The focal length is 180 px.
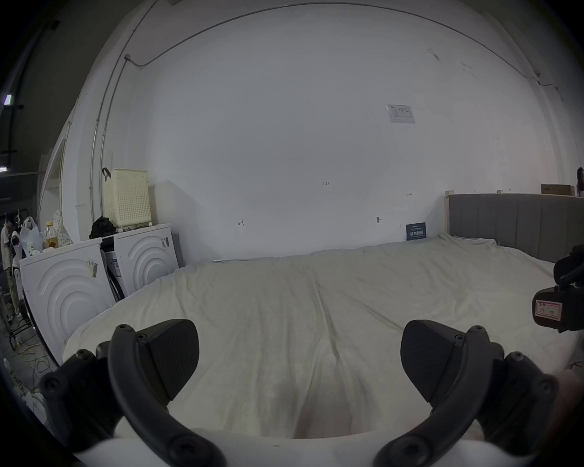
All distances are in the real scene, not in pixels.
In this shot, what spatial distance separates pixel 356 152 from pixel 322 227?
0.588 meters

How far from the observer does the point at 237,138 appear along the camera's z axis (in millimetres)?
1209

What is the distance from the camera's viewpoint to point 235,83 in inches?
44.45

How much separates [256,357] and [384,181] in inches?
49.14

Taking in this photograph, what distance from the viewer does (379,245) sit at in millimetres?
1112

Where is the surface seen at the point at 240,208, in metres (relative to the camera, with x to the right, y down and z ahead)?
(-0.382, -0.180, 1.289)

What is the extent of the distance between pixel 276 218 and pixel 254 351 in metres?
0.977

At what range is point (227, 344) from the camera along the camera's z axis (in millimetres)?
391

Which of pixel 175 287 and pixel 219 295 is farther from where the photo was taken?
pixel 175 287

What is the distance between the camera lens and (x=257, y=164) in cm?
122.3

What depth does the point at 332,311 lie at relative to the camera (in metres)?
0.494

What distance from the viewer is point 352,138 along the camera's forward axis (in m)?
1.110

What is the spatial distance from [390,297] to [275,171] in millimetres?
1052

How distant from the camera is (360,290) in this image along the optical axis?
1.922 ft

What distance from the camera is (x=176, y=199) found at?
135.4 centimetres

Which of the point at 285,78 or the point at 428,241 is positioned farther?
the point at 285,78

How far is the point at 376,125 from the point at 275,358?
143.8cm

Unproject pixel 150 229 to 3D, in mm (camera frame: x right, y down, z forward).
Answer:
(-1007, -26, 1041)

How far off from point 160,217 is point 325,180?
1489 mm

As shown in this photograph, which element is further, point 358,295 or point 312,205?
point 312,205

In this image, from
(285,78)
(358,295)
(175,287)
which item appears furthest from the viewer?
(285,78)

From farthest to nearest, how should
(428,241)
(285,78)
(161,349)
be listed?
(285,78) > (428,241) > (161,349)

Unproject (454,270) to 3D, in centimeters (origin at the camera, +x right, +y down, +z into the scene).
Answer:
(65.5, 15.0, 52.5)
